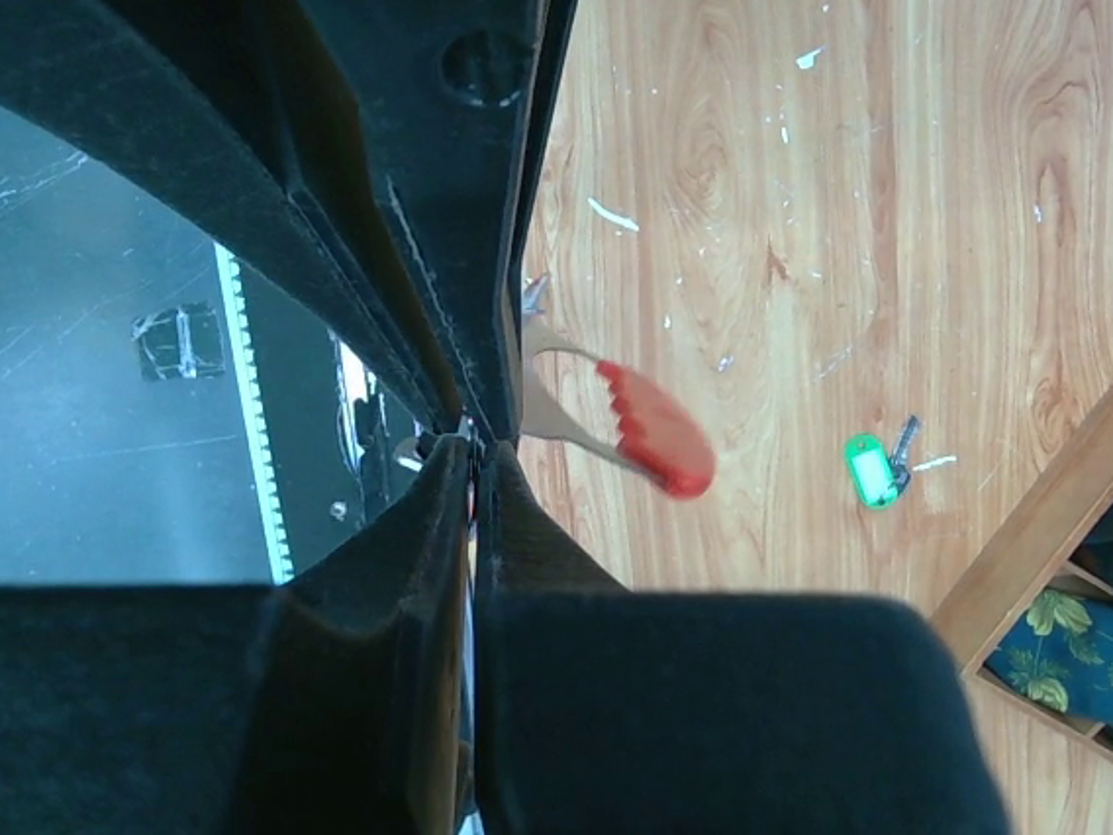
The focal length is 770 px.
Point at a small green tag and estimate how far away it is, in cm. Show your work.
Pixel: (865, 451)
Edges: (859, 435), (883, 505)
Apparent size = √((883 - 859)² + (505 - 435)²) = 74 px
Actual size ≈ 4.6 cm
Depth = focal length × actual size / apparent size = 770 × 4.6 / 74 = 47.9 cm
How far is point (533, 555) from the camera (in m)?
0.089
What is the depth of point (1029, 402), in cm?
45.4
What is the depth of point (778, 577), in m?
0.486
